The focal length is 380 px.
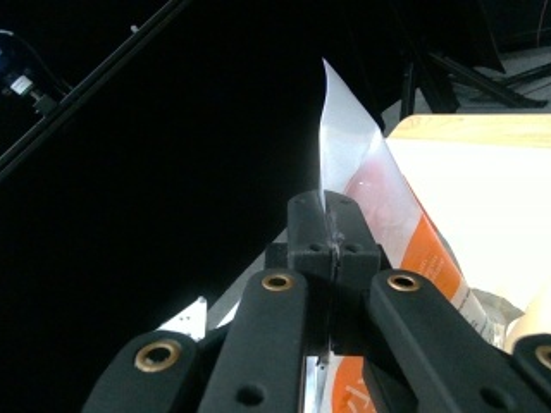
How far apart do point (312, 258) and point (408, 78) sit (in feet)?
5.290

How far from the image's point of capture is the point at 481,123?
1.647 ft

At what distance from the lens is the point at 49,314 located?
1063 mm

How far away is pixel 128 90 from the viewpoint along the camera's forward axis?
1.032m

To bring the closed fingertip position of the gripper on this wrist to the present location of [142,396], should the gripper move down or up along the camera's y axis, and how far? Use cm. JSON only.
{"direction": "down", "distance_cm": 1.9}

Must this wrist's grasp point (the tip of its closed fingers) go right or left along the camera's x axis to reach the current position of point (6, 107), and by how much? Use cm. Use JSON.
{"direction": "left", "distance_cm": 66.8}

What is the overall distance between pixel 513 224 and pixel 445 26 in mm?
1232

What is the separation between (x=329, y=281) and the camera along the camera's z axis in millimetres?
83

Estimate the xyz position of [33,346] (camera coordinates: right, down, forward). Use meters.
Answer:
(-0.684, 0.397, 1.063)

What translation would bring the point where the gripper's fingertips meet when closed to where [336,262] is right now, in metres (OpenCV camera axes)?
(0.003, 0.006, -0.030)

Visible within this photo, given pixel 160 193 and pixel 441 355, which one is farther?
pixel 160 193

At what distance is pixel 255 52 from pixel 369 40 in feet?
1.661

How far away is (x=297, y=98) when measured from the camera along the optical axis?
1330 mm

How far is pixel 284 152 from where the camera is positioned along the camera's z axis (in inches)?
53.12

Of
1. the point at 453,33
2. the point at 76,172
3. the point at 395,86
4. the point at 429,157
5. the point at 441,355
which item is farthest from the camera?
the point at 395,86

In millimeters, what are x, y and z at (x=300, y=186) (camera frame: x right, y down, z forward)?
(95, -75, 1415)

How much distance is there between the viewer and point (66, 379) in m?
1.127

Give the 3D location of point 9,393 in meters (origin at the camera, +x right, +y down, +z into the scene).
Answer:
(-0.748, 0.526, 1.060)

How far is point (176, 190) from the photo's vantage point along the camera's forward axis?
116.9 centimetres

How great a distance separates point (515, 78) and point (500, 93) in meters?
0.119

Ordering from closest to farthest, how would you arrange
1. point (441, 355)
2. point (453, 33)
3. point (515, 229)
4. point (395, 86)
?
point (441, 355)
point (515, 229)
point (453, 33)
point (395, 86)

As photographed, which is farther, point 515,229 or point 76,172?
point 76,172

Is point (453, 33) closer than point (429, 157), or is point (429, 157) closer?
point (429, 157)

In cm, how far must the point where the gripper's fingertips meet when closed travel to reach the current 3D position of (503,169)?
40.5

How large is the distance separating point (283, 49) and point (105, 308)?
1008 millimetres

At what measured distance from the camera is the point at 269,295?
2.73 inches

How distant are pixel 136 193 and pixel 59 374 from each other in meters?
0.584
